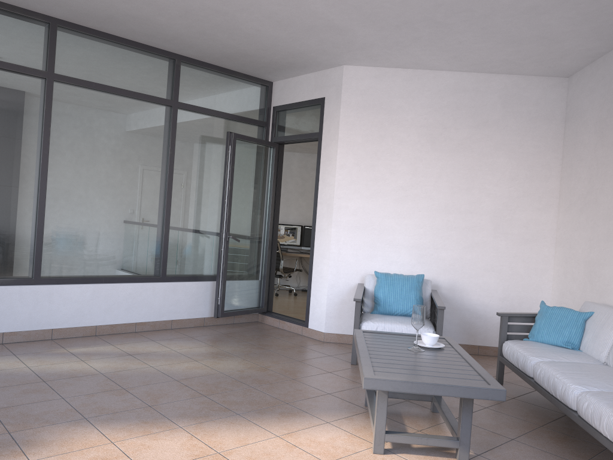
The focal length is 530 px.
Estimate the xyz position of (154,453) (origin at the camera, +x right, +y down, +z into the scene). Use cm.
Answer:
(-78, 114, 271)

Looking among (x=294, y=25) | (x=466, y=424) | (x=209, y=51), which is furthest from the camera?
(x=209, y=51)

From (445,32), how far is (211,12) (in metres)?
1.95

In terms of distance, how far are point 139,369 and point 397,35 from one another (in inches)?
137

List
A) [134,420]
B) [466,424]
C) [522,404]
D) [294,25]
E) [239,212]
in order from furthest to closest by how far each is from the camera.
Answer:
[239,212]
[294,25]
[522,404]
[134,420]
[466,424]

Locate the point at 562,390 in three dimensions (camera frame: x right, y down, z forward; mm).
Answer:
(1552, 971, 3219)

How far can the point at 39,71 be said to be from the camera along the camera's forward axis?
4.69 metres

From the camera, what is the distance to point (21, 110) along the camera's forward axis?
182 inches

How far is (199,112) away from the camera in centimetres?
580

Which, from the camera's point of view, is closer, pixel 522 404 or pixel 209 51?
pixel 522 404

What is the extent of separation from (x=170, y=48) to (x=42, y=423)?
12.5 ft

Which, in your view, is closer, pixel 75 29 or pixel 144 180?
pixel 75 29

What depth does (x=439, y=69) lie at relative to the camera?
17.9 ft

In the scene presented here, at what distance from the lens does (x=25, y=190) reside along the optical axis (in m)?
4.69

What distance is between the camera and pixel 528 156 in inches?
214

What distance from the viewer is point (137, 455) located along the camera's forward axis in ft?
8.77

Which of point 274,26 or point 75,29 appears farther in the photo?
point 75,29

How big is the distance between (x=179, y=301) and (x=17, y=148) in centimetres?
217

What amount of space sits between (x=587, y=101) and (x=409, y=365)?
3.43m

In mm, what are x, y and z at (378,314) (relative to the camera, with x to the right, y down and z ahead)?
(686, 800, 5051)

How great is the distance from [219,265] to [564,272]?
11.5 feet

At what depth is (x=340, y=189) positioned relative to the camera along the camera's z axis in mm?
5546

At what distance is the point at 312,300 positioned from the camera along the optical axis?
5726 mm
